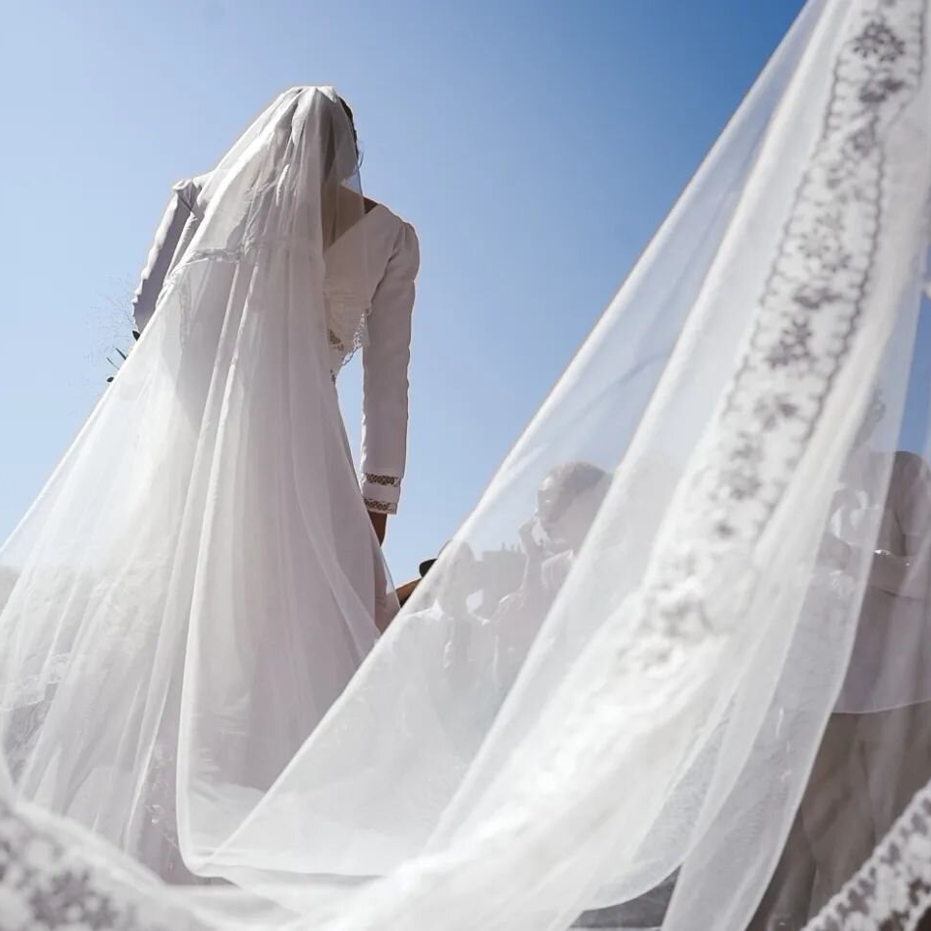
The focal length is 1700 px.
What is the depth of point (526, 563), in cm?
224.6
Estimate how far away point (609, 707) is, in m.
2.00
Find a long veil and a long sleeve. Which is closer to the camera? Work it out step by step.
Long veil: pixel (196, 528), depth ≈ 290.8 cm
Long sleeve: pixel (387, 377), depth ≈ 337.9 cm
Compare the depths: 290.8 < 337.9
Closer: long veil
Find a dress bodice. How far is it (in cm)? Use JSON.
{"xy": [358, 277], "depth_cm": 330.4}
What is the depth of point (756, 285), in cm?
210.4
